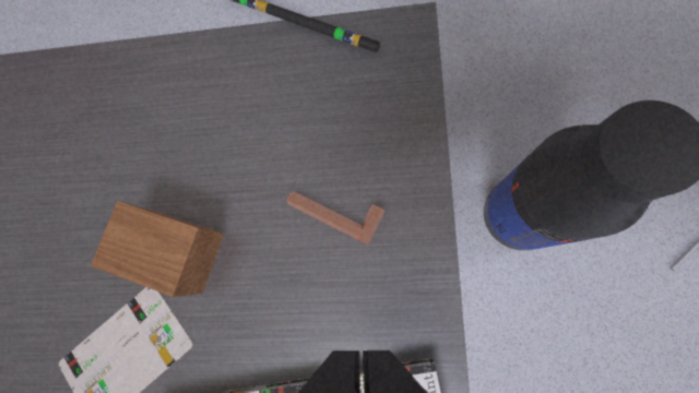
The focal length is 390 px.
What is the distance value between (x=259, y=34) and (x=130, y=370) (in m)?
0.258

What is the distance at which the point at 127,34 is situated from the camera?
0.322 metres

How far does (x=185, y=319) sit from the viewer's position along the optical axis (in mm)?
269

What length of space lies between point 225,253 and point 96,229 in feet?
0.339

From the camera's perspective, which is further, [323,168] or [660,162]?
[323,168]

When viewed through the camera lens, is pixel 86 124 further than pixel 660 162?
Yes

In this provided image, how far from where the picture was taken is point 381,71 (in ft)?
0.930

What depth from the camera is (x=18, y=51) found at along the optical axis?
334mm

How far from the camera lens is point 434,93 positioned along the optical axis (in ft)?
0.902

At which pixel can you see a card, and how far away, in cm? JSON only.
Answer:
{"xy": [128, 348], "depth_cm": 26.9}

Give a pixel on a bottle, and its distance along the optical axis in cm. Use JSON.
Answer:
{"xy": [595, 177], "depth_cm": 12.6}

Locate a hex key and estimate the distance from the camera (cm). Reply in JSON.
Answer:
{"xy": [339, 219], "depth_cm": 25.8}

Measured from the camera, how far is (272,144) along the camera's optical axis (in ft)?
0.933

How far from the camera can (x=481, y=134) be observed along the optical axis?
0.266 m

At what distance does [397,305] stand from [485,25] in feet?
0.672

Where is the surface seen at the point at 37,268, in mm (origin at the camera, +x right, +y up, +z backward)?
(-231, -53, -291)

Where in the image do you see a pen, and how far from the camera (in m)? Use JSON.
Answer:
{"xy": [312, 24], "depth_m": 0.290}

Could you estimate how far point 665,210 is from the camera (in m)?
0.241

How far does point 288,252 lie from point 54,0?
30.7cm

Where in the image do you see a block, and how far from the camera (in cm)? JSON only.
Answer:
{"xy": [157, 250], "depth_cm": 24.2}

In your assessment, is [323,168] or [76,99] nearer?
[323,168]

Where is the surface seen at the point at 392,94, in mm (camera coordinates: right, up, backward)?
(31, 72, -279)
